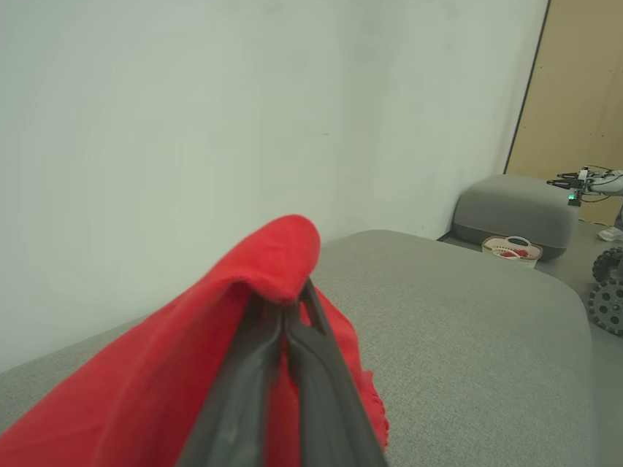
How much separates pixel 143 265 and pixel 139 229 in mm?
52

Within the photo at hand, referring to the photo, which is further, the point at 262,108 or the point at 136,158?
the point at 262,108

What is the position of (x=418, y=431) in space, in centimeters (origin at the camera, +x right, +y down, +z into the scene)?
(9.0, 16.5, 29.1)

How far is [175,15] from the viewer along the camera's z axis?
43.5 cm

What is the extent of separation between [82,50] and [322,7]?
1.326 feet

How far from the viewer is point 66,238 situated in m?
0.408

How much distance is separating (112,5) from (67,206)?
21.4cm

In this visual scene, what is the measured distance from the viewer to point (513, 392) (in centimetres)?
35.6

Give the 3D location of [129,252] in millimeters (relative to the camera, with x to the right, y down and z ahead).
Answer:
(-239, 24, 471)

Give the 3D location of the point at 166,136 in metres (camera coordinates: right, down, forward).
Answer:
(-0.183, -0.123, 0.466)

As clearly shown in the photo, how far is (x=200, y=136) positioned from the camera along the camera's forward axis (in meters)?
0.504

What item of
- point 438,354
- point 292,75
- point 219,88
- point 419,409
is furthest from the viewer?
point 292,75

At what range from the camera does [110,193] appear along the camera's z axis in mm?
432

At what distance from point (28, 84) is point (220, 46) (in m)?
0.236

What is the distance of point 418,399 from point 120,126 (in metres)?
0.431

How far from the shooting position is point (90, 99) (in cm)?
38.8

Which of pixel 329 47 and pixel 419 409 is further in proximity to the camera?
pixel 329 47

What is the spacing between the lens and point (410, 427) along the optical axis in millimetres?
293

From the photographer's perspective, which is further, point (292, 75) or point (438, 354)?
point (292, 75)

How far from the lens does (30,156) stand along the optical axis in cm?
36.0

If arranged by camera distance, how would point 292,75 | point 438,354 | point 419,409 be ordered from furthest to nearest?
point 292,75 > point 438,354 > point 419,409

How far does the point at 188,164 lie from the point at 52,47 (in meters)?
0.190

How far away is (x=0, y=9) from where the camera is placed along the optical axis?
31.3 cm
